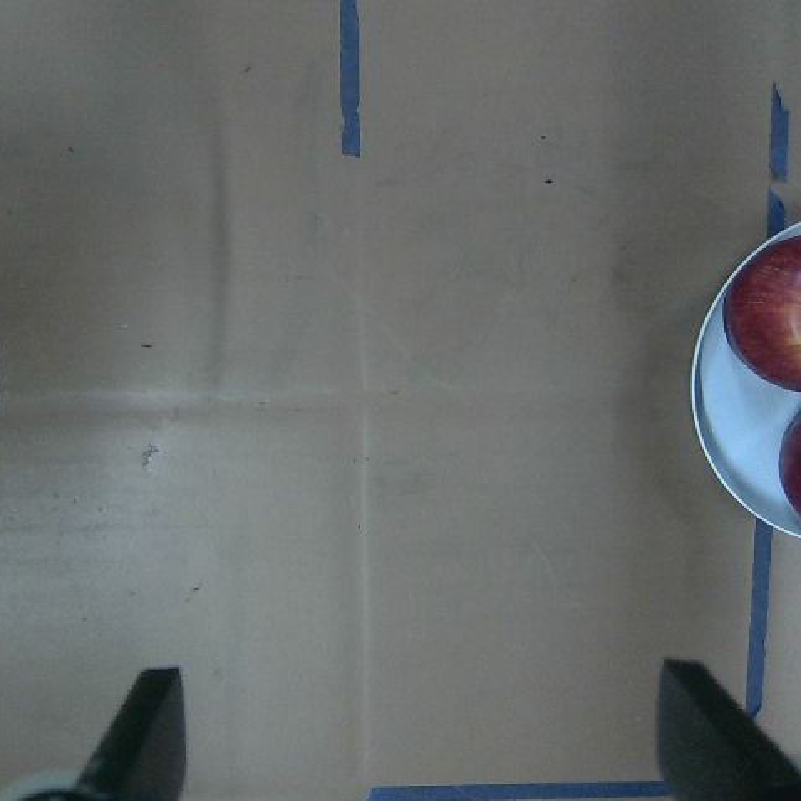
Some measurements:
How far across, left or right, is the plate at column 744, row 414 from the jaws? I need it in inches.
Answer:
Right 7.9 inches.
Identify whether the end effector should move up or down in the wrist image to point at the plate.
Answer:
Up.
